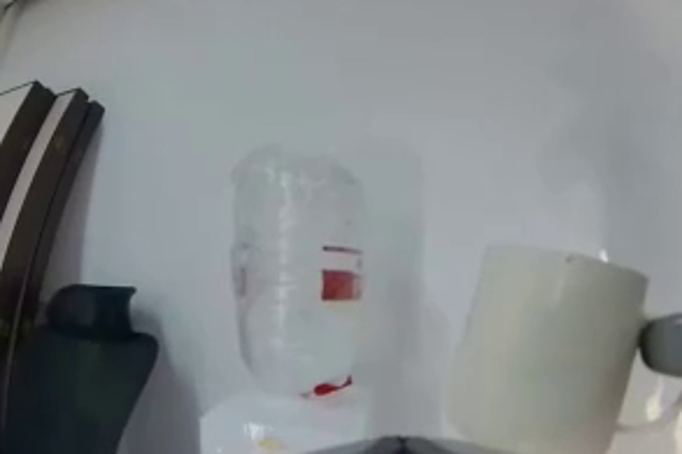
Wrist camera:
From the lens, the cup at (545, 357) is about 12.4 cm away.
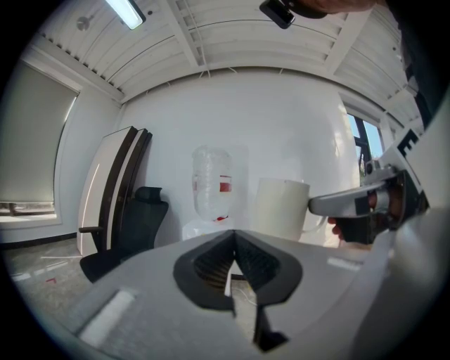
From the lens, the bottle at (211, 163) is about 61.1 cm away.
